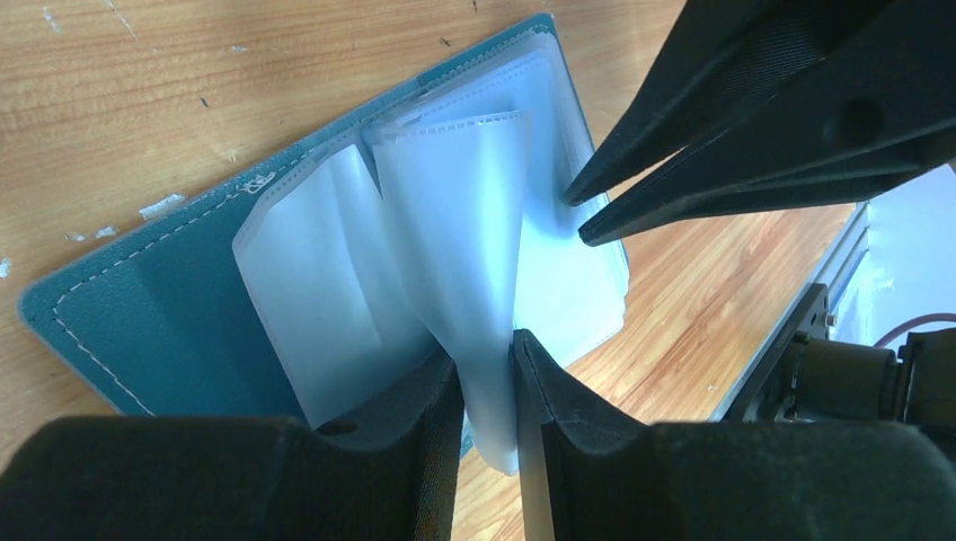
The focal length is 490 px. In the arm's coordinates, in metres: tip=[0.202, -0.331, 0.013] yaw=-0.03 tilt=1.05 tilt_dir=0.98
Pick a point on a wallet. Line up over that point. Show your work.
Wallet: at (387, 242)
Going straight down, the gripper lands at: (467, 332)
Error right in the picture ≈ -0.037 m
Error up in the picture ≈ 0.027 m
Picture right, in the arm's axes = (cos(yaw), sin(yaw)) = (cos(-0.03), sin(-0.03)) = (1.000, -0.030)
Picture up, in the arm's axes = (-sin(yaw), cos(yaw)) = (0.030, 1.000)
Move = error right × picture right + error up × picture up = -0.037 × (1.000, -0.030) + 0.027 × (0.030, 1.000) = (-0.036, 0.028) m
Target = tip + move = (0.202, -0.331) + (-0.036, 0.028) = (0.166, -0.303) m
Distance to move = √((-0.036)² + 0.028²) = 0.046 m
Already lined up (within 0.02 m)? 0.046 ≥ 0.02, so no
